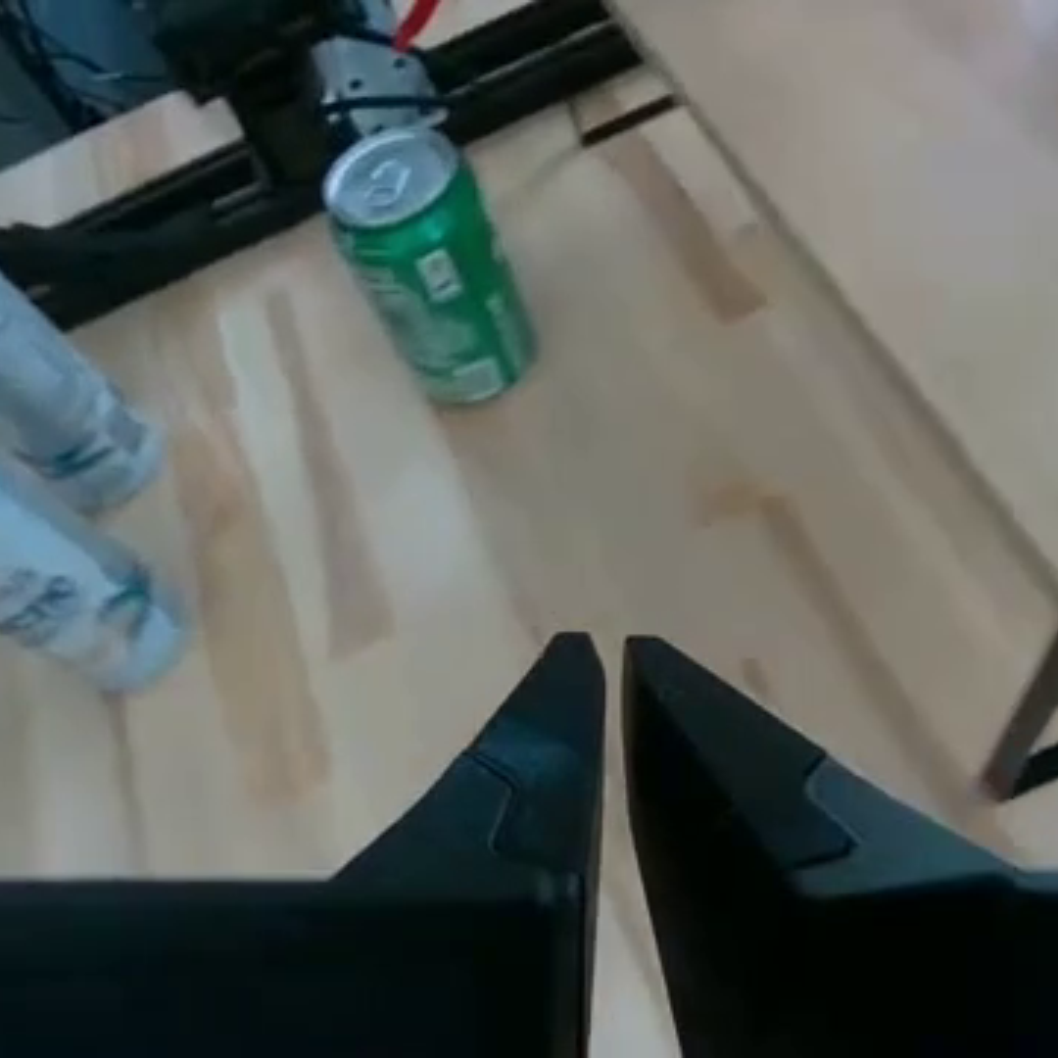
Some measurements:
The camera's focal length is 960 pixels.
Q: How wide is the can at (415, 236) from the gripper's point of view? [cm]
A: Approximately 6.0 centimeters
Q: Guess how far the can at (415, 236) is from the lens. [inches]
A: Approximately 14.7 inches
